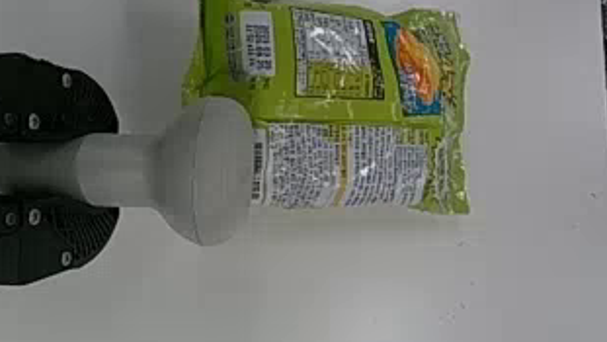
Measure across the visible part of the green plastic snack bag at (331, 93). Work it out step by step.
Real span ≈ 13.4 cm
Opposite edges: (319, 205), (341, 7)
Span in the image = √((341 - 319)² + (205 - 7)²) = 199 px
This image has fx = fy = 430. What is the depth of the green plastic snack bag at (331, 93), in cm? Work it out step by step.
Depth = focal length × real span / span in the image = 430 × 13.4 / 199 = 29.0 cm
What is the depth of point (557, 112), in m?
0.428
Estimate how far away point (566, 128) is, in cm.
43.0
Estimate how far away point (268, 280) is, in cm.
30.2
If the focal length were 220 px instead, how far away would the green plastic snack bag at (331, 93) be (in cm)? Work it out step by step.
Depth = focal length × real span / span in the image = 220 × 13.4 / 199 = 14.8 cm
